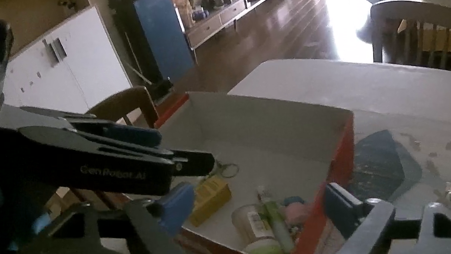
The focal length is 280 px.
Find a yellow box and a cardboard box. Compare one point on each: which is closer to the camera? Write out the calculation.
Yellow box: at (213, 191), depth ~ 37.6 cm
Cardboard box: at (289, 148), depth ~ 42.7 cm
Depths: 37.6 < 42.7
Closer: yellow box
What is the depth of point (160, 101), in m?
2.244
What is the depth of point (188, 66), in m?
2.527
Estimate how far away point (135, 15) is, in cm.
191.6
